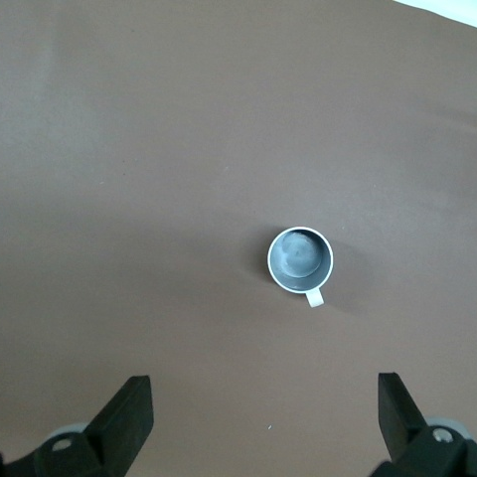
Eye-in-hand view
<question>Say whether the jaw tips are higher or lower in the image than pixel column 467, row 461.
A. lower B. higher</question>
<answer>B</answer>
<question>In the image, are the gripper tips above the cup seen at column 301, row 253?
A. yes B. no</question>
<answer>B</answer>
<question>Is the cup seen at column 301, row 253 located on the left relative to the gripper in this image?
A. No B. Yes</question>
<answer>A</answer>
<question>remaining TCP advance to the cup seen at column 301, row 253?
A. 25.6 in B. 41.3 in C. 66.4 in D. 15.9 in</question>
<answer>D</answer>
